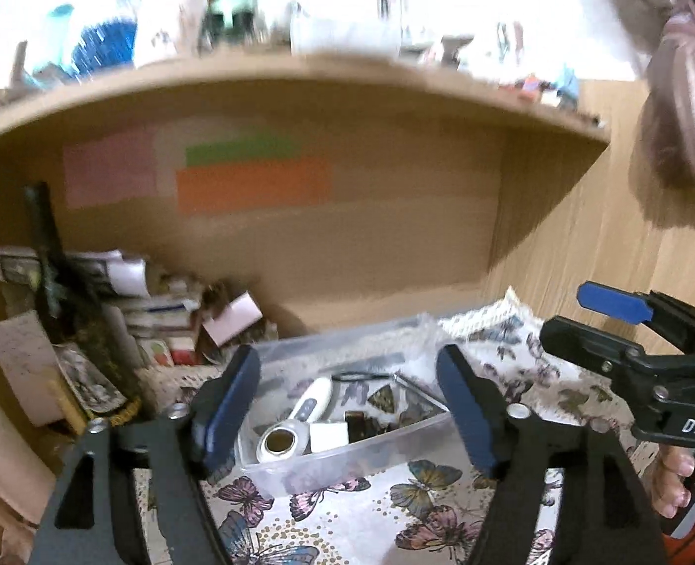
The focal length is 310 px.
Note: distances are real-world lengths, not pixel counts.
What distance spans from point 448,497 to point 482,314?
13.12 inches

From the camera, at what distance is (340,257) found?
449mm

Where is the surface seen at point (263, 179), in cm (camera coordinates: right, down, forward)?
(-10.8, -13.2, 36.5)

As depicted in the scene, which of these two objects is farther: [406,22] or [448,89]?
[406,22]

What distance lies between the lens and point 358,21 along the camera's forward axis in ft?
0.401

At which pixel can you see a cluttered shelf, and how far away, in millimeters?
(299, 70), 144 millimeters

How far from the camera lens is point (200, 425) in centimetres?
7.2

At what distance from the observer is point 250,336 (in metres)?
0.380

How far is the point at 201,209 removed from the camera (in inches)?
13.89

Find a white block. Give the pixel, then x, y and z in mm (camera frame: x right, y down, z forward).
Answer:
(328, 437), at (-18, 144, 257)

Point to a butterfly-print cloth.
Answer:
(349, 536)

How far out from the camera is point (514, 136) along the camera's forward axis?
0.425 m

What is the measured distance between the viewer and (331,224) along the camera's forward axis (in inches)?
16.66

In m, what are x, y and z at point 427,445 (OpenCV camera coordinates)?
(0.078, 0.161, 0.261)

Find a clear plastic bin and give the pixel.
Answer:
(349, 467)

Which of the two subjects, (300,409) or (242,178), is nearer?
(300,409)

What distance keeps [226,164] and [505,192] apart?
1.500ft

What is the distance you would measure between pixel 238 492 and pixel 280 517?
4.8 cm

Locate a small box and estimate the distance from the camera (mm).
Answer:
(235, 318), 353 mm

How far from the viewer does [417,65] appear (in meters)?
0.161

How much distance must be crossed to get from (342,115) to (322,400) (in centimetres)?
35.4
